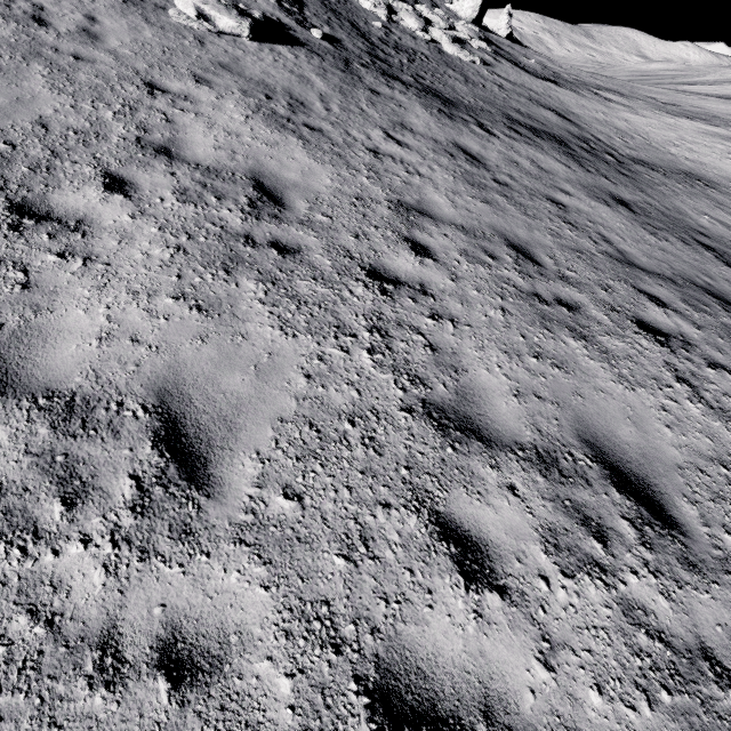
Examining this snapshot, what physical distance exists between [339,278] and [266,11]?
1276 centimetres

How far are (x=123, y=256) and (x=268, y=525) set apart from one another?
3358 millimetres

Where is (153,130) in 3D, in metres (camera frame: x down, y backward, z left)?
(-3.74, -5.82, 3.37)

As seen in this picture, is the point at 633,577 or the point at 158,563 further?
the point at 633,577

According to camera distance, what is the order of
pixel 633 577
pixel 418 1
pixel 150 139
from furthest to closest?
1. pixel 418 1
2. pixel 150 139
3. pixel 633 577

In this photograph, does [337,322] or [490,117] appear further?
[490,117]

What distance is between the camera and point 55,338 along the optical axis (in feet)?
10.7

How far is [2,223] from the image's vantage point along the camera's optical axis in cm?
398

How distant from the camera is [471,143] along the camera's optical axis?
31.0 feet

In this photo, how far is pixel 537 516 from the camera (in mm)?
3150

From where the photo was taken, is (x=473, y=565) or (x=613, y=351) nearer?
(x=473, y=565)

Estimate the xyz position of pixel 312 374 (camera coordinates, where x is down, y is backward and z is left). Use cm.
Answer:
(8, -360, 52)

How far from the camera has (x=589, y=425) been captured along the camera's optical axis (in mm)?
3943

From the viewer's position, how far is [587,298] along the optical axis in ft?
18.6

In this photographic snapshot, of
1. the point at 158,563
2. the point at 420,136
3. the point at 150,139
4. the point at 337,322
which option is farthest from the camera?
the point at 420,136

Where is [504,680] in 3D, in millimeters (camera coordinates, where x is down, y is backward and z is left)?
(2060, -2393, -908)

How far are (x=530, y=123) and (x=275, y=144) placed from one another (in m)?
10.7

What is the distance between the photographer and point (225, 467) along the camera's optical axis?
286 cm

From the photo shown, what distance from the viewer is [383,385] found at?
3.70 m

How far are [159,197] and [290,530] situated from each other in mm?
4581

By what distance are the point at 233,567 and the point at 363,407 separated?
1.66 metres

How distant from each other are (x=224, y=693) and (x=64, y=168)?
6.06m

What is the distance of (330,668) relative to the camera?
7.39 feet
